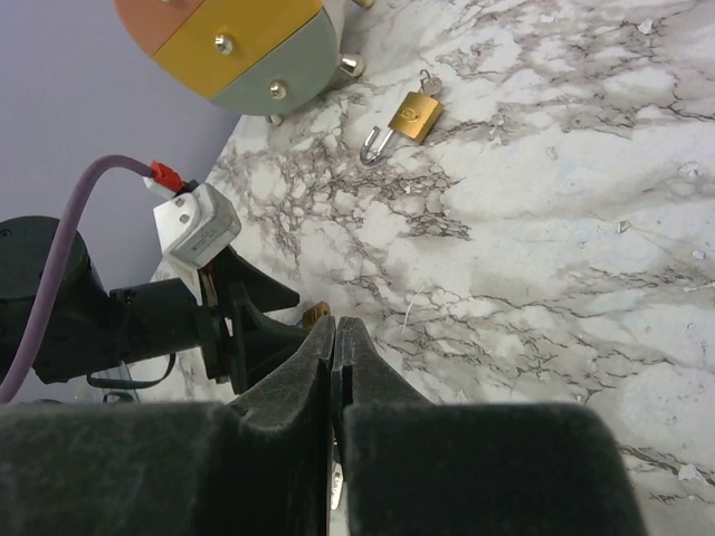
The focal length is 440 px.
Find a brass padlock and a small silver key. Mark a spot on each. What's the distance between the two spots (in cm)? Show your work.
Brass padlock: at (416, 117), depth ~ 40.1 cm
Small silver key: at (430, 84), depth ~ 41.5 cm
Offset across the image ~ 4.0 cm
Depth offset = 41.5 - 40.1 = 1.4 cm
Straight-line distance = sqrt(offset across the image**2 + depth offset**2) = sqrt(4.0**2 + 1.4**2) = 4.2 cm
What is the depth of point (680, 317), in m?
0.224
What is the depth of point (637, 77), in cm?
28.9
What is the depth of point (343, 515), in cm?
7.2
